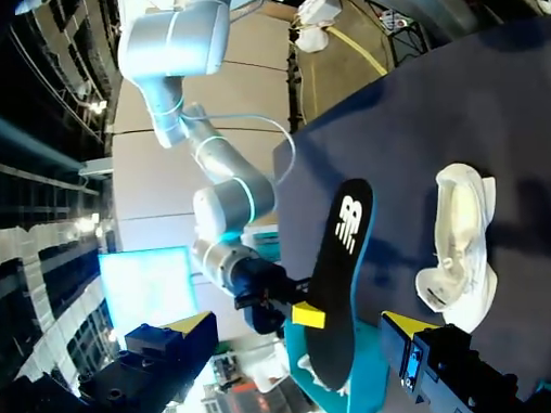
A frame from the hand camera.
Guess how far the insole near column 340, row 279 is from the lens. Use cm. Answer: 22.3 centimetres
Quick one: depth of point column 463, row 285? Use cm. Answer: 21.7 centimetres
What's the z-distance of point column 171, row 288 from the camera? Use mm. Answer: 1301 millimetres
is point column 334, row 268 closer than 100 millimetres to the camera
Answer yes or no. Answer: no
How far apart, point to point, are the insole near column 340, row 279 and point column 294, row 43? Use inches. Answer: 114.9 inches
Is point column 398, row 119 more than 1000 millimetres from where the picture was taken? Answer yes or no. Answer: no
